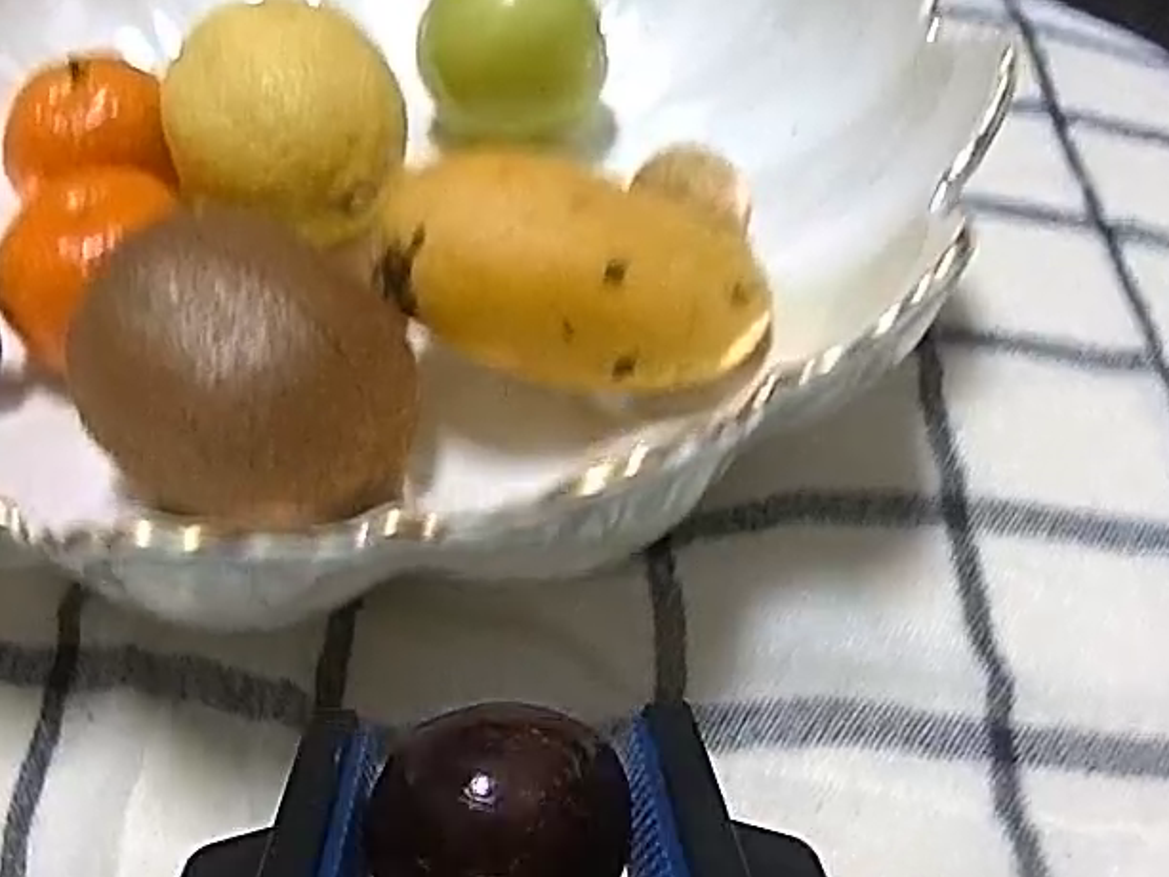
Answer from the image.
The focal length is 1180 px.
(1) If you ran a tape measure from the lens to each object, which of the dark purple round fruit at 496,845 or the kiwi would give the larger reading?
Solution: the kiwi
(2) Suppose a robot labels objects in order along a horizontal pass, and the dark purple round fruit at 496,845 gets an earlier label than the lemon. Did it start at the left or right?
Solution: right
(3) If y counts upward from the bottom of the image, does min(y of the green fruit at 508,40, y of the kiwi) equal the y of the green fruit at 508,40?
Solution: no
(4) Does the dark purple round fruit at 496,845 fail to be farther from the camera than the kiwi?
Solution: yes
(5) Would a person facing the camera see the yellow spotted mango to the right of the kiwi?
Solution: no
(6) After rotating the frame by 180°, which direction from the lemon, right or left, would you look to find the yellow spotted mango?
Solution: left
